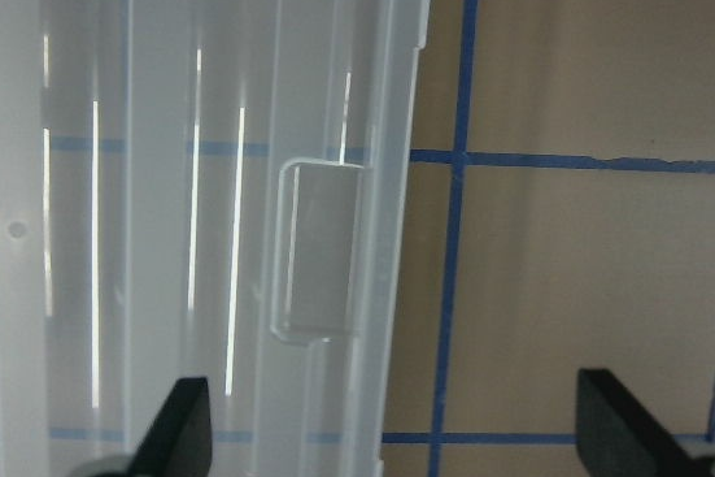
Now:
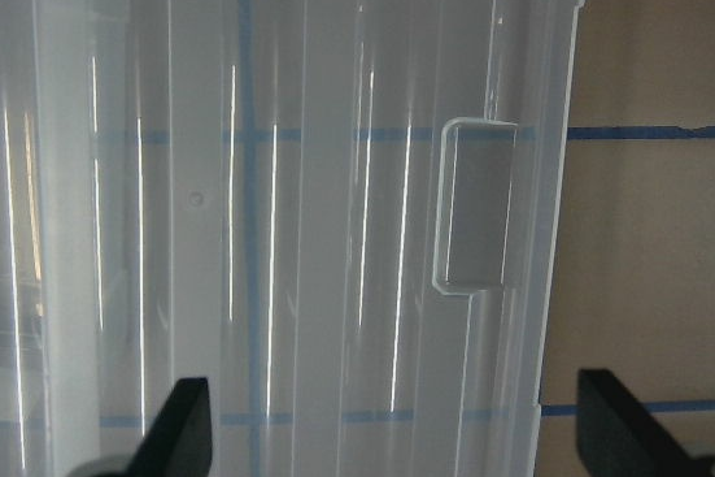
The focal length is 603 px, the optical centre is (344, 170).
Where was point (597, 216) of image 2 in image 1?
[504, 245]
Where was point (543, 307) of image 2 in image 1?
[381, 360]
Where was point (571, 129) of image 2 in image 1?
[478, 155]
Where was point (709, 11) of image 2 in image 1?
[626, 38]
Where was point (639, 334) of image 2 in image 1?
[545, 366]
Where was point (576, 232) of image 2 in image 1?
[482, 260]
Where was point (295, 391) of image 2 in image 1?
hidden
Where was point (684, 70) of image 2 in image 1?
[599, 99]
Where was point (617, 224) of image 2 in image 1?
[524, 253]
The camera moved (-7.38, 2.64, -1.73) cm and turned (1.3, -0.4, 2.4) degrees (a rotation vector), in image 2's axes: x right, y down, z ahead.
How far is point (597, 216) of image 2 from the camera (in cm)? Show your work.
Same point in image 1: (504, 245)
Lens distortion: small
With the camera's turn undone = (504, 245) rotated by (-1.3, 0.4, -2.4) degrees = (512, 252)
Disparity in x = 512 − 597 = -85 px
Pixels from centre = 512 − 344 = 168 px
Depth = (focal length × move right − pixels from centre × move ahead) / disparity = (603 × (-7.38) − 168 × (-1.73)) / (-85) = (-4450.14 − (-290.64)) / (-85) = -4159.5 / (-85) = 48.9 cm
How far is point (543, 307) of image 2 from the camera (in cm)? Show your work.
Same point in image 1: (381, 360)
Lens distortion: small
With the camera's turn undone = (381, 360) rotated by (-1.3, 0.4, -2.4) degrees = (394, 373)
Disparity in x = 394 − 543 = -149 px
Pixels from centre = 394 − 344 = 50 px
Depth = (focal length × move right − pixels from centre × move ahead) / disparity = (603 × (-7.38) − 50 × (-1.73)) / (-149) = (-4450.14 − (-86.5)) / (-149) = -4363.64 / (-149) = 29.3 cm
